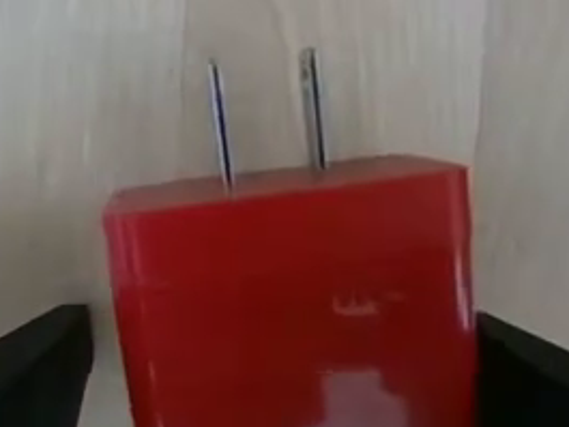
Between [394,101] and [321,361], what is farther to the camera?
[394,101]

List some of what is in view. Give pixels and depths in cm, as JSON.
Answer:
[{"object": "red plug block", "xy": [290, 372], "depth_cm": 8.5}]

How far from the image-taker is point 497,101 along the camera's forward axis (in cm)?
11.3

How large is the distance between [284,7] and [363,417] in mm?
59

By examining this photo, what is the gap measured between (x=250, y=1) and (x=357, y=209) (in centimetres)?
3.9

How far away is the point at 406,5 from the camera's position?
0.11m

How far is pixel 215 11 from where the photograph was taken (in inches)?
4.04

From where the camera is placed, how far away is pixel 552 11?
113mm

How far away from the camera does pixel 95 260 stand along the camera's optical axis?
0.342 feet

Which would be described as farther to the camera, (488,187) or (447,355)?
(488,187)

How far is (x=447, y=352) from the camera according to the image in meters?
0.09

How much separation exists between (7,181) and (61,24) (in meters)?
0.03

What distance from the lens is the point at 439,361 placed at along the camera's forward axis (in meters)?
0.09

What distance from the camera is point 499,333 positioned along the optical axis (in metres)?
0.10

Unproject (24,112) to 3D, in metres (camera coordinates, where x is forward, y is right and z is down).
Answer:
(0.099, -0.039, -0.015)

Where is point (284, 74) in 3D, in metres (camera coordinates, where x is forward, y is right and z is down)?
(0.106, 0.000, -0.021)

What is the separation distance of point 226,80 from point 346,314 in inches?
1.61
